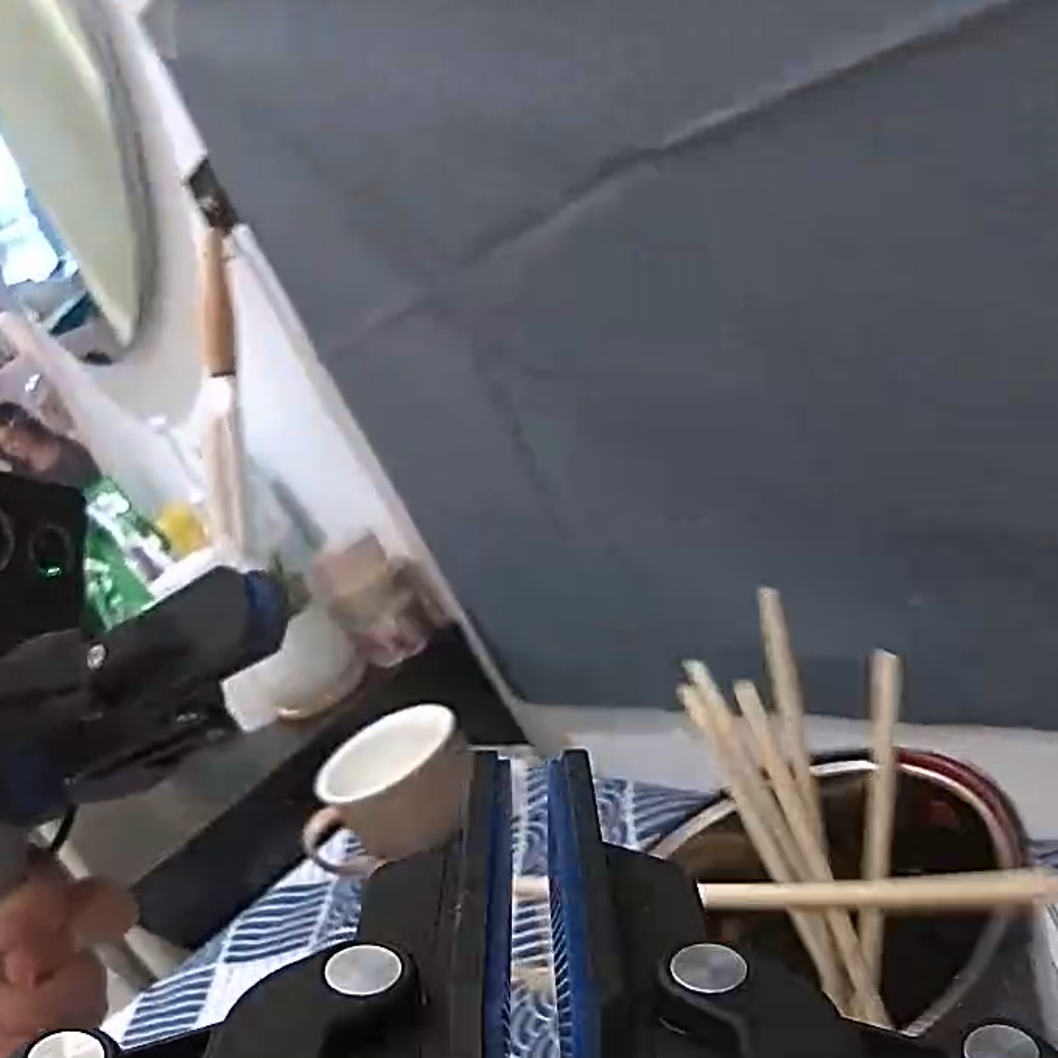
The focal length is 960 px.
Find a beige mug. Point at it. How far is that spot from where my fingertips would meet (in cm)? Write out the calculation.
Where the fingertips would meet: pixel (516, 810), depth ≈ 12.9 cm
Beige mug: pixel (394, 784), depth ≈ 55.5 cm
Forward = object depth − fingertip depth = 55.5 − 12.9 = 42.6 cm
Right of the fingertips ≈ -6.9 cm
Down from the fingertips ≈ 10.5 cm
Total distance = √(forward² + right² + down²) = √(42.6² + (-6.9)² + 10.5²) = 44.4 cm
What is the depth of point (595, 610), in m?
0.604
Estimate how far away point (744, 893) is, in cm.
19.9
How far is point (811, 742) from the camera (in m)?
0.500
